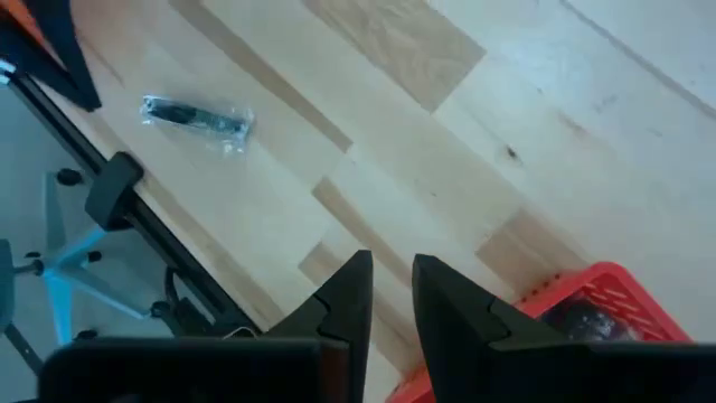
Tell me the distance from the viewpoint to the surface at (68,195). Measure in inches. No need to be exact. 52 in
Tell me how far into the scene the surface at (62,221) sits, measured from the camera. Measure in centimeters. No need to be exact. 132 cm
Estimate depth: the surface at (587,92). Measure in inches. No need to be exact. 8 in
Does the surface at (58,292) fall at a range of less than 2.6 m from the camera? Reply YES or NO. YES
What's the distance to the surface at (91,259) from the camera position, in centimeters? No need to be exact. 132 cm
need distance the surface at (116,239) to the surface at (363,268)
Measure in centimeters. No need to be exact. 149 cm
